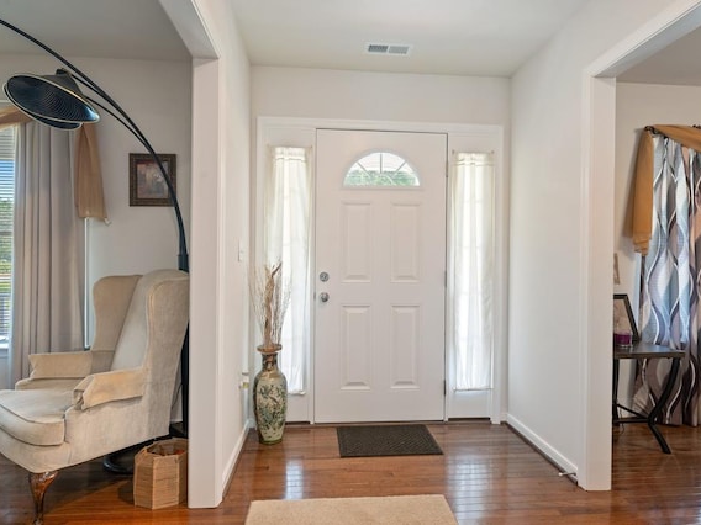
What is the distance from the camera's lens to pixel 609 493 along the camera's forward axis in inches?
93.0

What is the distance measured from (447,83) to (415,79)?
241 mm

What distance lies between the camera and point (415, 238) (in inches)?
134

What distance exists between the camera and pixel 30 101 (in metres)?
2.13

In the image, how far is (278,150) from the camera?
3269mm

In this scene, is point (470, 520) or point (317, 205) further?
point (317, 205)

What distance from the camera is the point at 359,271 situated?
3.36 meters

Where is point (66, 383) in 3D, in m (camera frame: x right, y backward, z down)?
(-1.59, -2.56, 0.68)

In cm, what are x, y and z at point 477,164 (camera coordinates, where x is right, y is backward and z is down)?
(94, -340, -73)

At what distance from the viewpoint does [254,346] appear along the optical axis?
3277 millimetres

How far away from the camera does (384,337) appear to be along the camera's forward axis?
3.38 m

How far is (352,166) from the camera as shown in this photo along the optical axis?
3.35 meters

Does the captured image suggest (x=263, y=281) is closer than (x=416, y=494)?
No

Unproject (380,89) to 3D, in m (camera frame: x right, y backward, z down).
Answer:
(0.22, -3.34, -1.26)

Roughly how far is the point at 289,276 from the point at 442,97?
1.72 meters

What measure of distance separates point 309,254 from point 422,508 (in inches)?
70.0

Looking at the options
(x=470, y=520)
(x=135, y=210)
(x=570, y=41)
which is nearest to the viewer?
(x=470, y=520)

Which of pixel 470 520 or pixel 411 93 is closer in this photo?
pixel 470 520

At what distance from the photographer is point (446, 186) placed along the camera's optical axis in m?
3.40

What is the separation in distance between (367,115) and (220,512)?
8.65ft

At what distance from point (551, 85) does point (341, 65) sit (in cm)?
139

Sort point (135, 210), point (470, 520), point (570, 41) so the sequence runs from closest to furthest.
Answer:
point (470, 520), point (570, 41), point (135, 210)

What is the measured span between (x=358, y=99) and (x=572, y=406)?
2.42 m
